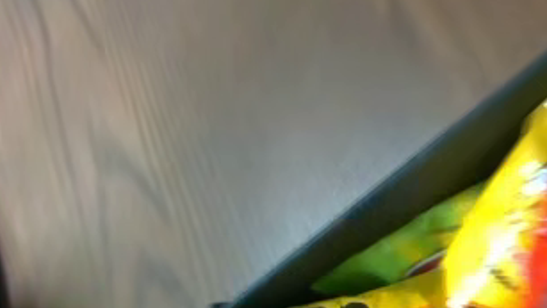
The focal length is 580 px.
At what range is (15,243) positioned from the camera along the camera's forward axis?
1.604ft

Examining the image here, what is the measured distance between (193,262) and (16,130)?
0.834ft

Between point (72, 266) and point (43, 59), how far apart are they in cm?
17.9

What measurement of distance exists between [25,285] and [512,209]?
0.41 meters

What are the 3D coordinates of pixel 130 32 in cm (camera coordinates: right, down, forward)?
(-9.9, -8.6, 41.6)

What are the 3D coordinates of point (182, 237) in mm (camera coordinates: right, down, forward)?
(-53, 50, 353)

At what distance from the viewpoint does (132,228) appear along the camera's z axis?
15.20 inches

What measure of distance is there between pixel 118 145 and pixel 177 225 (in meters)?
0.09

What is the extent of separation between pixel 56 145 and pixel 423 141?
315 mm

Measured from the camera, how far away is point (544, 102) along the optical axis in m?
0.16

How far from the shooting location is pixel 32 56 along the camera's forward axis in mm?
511

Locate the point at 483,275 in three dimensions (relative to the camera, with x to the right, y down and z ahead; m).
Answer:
(0.066, 0.038, 0.177)

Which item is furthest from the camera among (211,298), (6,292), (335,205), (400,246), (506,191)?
(6,292)

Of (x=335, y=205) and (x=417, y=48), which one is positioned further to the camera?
(x=335, y=205)

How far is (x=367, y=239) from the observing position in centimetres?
20.4

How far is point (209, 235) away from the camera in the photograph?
0.34 meters

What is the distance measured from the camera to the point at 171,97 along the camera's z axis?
376 millimetres

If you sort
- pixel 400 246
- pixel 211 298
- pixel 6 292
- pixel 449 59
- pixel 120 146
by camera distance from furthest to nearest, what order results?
pixel 6 292 → pixel 120 146 → pixel 211 298 → pixel 449 59 → pixel 400 246

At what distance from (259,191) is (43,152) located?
0.782 feet

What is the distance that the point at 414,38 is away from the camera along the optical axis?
26.1 centimetres

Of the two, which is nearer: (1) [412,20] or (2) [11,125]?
(1) [412,20]

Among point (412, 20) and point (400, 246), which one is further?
point (412, 20)

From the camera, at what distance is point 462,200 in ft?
0.65
